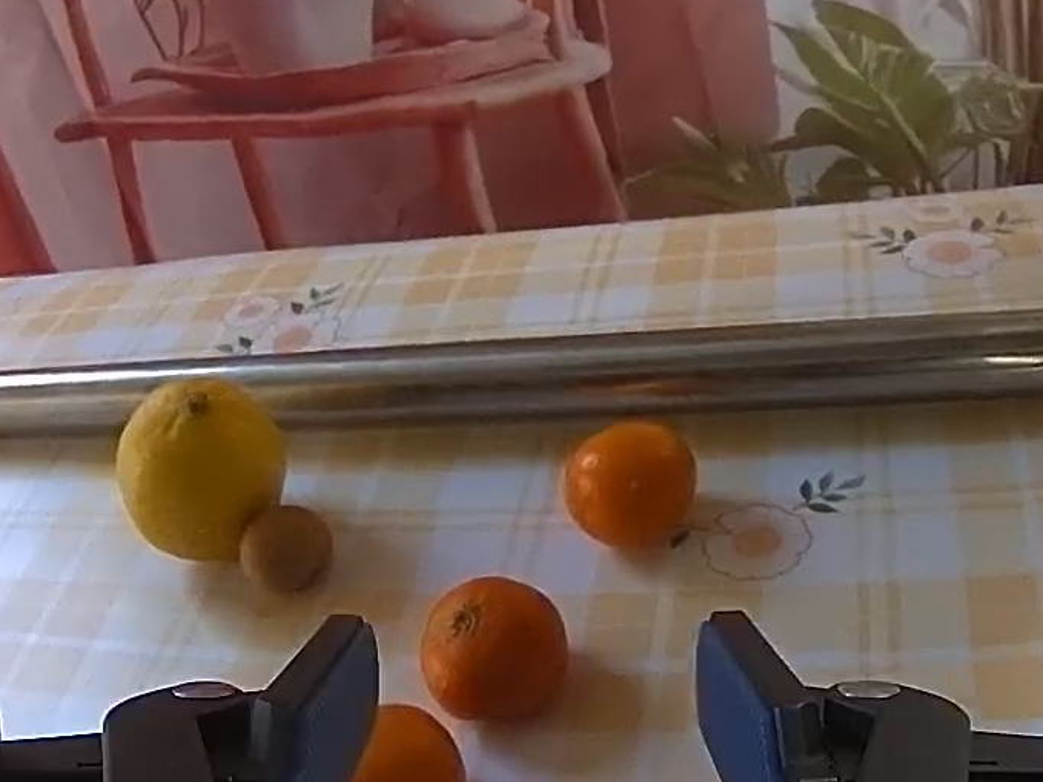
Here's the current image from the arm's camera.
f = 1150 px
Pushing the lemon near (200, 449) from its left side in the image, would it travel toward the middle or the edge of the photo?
the middle
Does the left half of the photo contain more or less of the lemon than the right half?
more
